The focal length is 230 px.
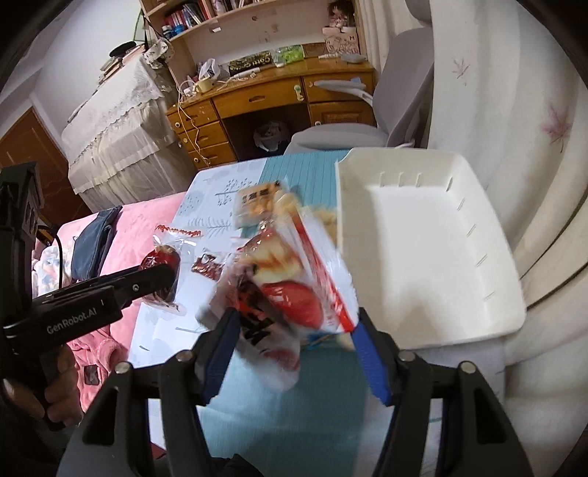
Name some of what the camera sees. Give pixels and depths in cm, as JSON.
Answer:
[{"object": "blurred apple bag", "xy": [290, 290], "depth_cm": 10.7}, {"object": "white bin", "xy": [434, 257], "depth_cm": 30.7}]

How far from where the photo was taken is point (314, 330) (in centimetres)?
11.0

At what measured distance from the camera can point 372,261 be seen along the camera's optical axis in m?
0.326

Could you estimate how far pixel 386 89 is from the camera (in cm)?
59.0

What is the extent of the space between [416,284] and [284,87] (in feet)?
3.421

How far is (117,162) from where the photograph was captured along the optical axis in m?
1.152

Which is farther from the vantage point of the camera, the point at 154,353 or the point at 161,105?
the point at 161,105

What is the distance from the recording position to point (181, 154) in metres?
1.284

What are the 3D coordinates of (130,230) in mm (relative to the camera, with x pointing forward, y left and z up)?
(732, 666, 94)

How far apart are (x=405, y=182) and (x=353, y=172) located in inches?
4.10

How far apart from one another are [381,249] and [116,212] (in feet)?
3.628

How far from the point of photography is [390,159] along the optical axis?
13.65 inches

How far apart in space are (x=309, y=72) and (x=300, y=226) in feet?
3.518

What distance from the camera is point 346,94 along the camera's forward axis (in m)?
0.856

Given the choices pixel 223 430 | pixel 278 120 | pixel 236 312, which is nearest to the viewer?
pixel 236 312

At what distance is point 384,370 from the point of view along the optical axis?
2.71 inches

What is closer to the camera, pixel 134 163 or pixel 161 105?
pixel 161 105

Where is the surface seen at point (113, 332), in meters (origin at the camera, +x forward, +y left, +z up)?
(0.502, 0.566, -0.248)
